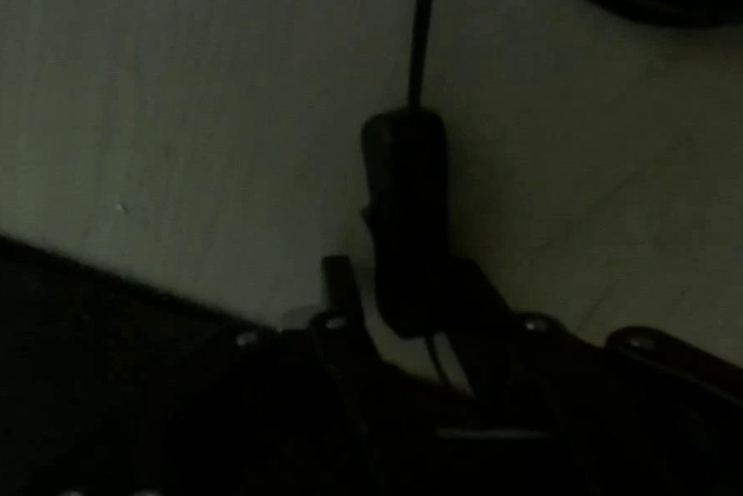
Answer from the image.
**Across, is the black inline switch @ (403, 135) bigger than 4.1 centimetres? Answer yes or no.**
No.

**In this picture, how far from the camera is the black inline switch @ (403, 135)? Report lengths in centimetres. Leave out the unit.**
14.3

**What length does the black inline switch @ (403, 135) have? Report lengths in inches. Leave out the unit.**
2.4

